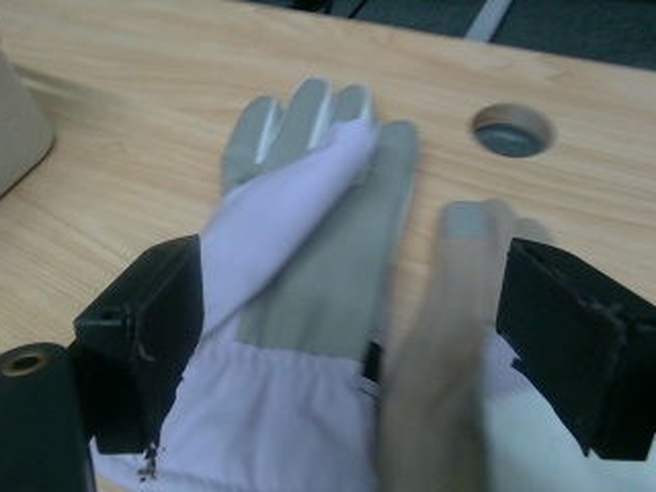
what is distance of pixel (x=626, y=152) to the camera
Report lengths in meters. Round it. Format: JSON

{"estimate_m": 0.27}

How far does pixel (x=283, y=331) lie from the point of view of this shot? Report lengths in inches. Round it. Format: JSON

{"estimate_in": 7}

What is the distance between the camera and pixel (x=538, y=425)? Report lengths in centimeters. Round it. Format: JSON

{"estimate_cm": 15}

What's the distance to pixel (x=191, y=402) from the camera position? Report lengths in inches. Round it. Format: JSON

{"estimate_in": 7}

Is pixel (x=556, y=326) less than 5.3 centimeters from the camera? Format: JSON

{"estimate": false}

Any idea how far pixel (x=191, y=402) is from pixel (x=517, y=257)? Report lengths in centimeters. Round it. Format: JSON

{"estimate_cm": 14}

